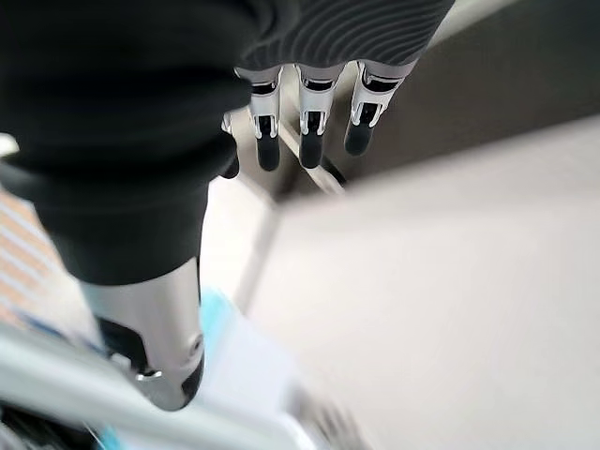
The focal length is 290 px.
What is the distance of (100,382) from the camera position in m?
0.318

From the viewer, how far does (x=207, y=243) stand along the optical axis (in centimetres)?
108.9

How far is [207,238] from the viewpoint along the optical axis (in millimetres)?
1091

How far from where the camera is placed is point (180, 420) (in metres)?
0.358

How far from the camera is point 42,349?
29.9cm

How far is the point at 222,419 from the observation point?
0.415 meters

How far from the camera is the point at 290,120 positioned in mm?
957
